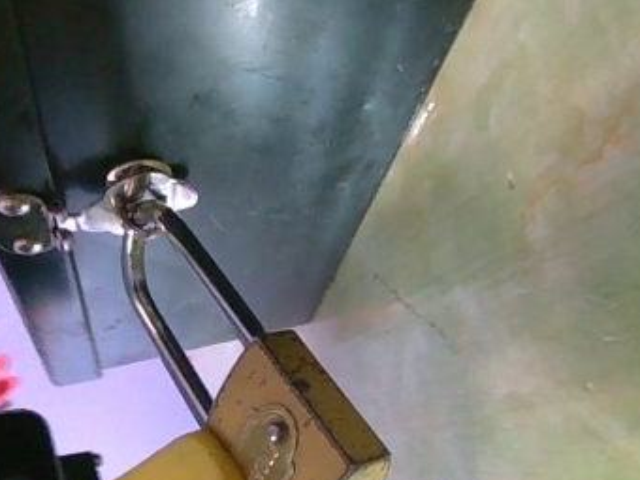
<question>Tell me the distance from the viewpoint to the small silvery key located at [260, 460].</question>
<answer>107 mm</answer>
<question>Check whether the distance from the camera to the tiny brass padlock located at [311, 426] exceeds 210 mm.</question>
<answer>no</answer>
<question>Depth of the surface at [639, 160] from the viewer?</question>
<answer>92 mm</answer>
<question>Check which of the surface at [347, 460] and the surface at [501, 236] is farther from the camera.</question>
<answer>the surface at [501, 236]</answer>
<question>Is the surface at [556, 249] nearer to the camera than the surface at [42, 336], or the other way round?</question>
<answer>the surface at [556, 249]</answer>
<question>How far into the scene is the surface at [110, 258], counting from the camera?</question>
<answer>166 mm</answer>
